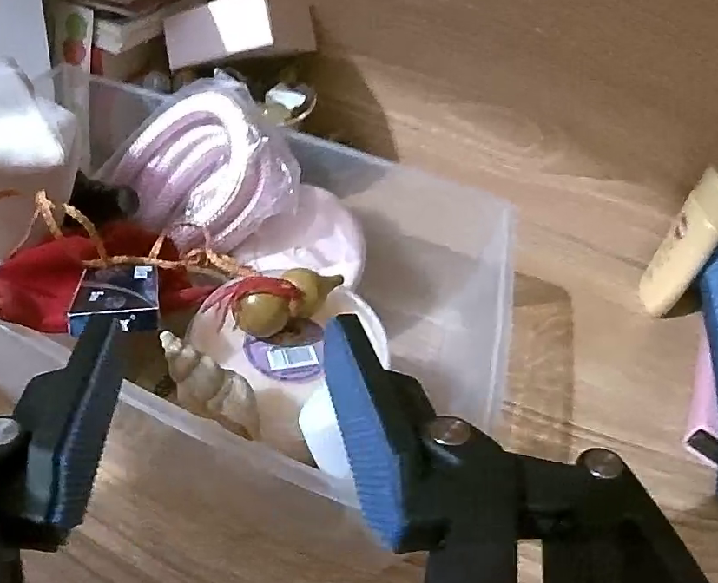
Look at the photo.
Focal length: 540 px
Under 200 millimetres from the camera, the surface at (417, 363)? No.
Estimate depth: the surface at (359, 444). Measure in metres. The surface at (359, 444) sits about 0.09 metres away.
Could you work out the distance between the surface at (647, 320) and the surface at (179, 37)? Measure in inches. Looks like 14 inches.
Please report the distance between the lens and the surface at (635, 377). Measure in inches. Depth: 11 inches.
